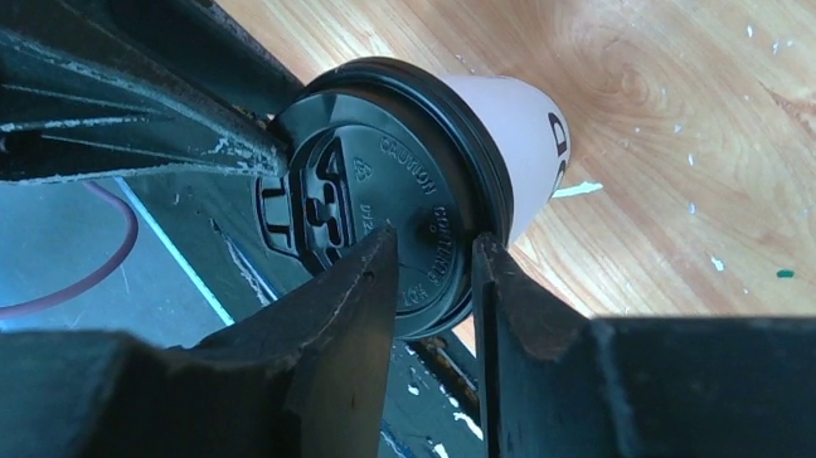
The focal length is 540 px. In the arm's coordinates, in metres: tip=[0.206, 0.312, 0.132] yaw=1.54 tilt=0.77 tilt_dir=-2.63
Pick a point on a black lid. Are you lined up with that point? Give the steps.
Black lid: pixel (396, 160)
Spot straight below the gripper: (434, 238)
Gap right in the image ≈ -0.009 m
Gap up in the image ≈ 0.022 m
Image right, in the arm's axes = (cos(yaw), sin(yaw)) = (cos(1.54), sin(1.54)) = (0.031, 1.000)
Image up, in the arm's axes = (-sin(yaw), cos(yaw)) = (-1.000, 0.031)
Move = gap right × image right + gap up × image up = -0.009 × (0.031, 1.000) + 0.022 × (-1.000, 0.031) = (-0.022, -0.008) m
Target = tip + move = (0.206, 0.312) + (-0.022, -0.008) = (0.184, 0.304) m
Length of the move = √((-0.022)² + (-0.008)²) = 0.023 m
Lined up (within 0.02 m)? 0.023 ≥ 0.02, so no
